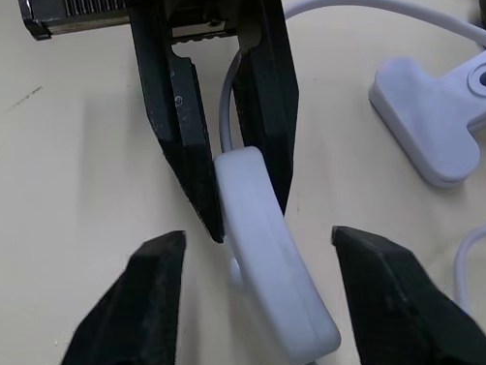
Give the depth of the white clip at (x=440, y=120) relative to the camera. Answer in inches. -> roughly 7.6in
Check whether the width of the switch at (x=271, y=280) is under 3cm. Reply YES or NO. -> YES
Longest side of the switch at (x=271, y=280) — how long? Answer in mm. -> roughly 55mm
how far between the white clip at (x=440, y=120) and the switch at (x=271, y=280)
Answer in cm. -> roughly 16.0cm
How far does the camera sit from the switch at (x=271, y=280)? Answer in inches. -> roughly 3.4in
